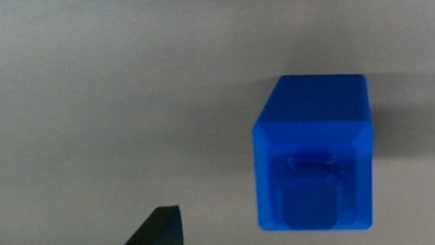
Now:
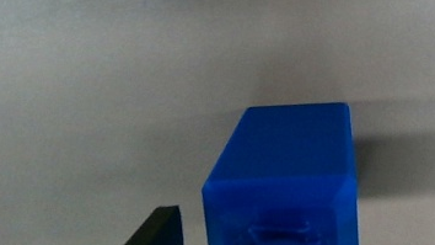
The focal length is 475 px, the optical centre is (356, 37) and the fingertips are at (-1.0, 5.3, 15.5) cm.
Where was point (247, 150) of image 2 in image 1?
[285, 105]
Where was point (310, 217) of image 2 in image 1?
[335, 152]
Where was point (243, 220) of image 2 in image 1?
[284, 152]
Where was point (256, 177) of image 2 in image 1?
[294, 122]
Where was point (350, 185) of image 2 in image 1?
[367, 130]
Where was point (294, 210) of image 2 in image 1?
[323, 146]
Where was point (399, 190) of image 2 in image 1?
[406, 151]
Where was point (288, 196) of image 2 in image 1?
[319, 137]
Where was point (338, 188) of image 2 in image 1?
[357, 132]
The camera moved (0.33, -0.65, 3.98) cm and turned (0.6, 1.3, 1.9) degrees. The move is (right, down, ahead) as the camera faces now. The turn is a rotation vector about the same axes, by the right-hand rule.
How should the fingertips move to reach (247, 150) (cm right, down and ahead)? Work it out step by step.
Same point in image 1: (285, 105)
Lens distortion: small
With the camera's turn undone = (285, 105) rotated by (-0.6, -1.3, -1.9) degrees = (276, 113)
Parallax in y = 113 - 150 = -37 px
Pixels from centre = 113 - 37 = 76 px
Depth = (focal length · move down - pixels from centre · move ahead) / parallax = (475 · (-0.65) - 76 · 3.98) / (-37) = (-308.75 - 302.48) / (-37) = -611.23 / (-37) = 16.5 cm
Right of the camera = (x - centre x) · depth / focal length = (247 - 356) · 16.5 / 475 = -3.8 cm
Down from the camera = (y - centre y) · depth / focal length = (150 - 37) · 16.5 / 475 = 3.9 cm
Offset = (right, down, depth) - fingertips = (-3.8, 3.9, 16.5) - (-1.0, 5.3, 15.5) = (-2.8, -1.4, 1.0) cm
Would the fingertips close on that exact spot? maybe
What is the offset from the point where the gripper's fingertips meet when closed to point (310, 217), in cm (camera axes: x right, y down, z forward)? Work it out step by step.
Same point in image 1: (335, 152)
Lens distortion: small
With the camera's turn undone = (335, 152) rotated by (-0.6, -1.3, -1.9) degrees = (328, 158)
Parallax in y = 158 - 217 = -59 px
Pixels from centre = 158 - 37 = 121 px
Depth = (focal length · move down - pixels from centre · move ahead) / parallax = (475 · (-0.65) - 121 · 3.98) / (-59) = (-308.75 - 481.58) / (-59) = -790.33 / (-59) = 13.4 cm
Right of the camera = (x - centre x) · depth / focal length = (310 - 356) · 13.4 / 475 = -1.3 cm
Down from the camera = (y - centre y) · depth / focal length = (217 - 37) · 13.4 / 475 = 5.1 cm
Offset = (right, down, depth) - fingertips = (-1.3, 5.1, 13.4) - (-1.0, 5.3, 15.5) = (-0.3, -0.2, -2.1) cm
Would the fingertips close on that exact spot? yes
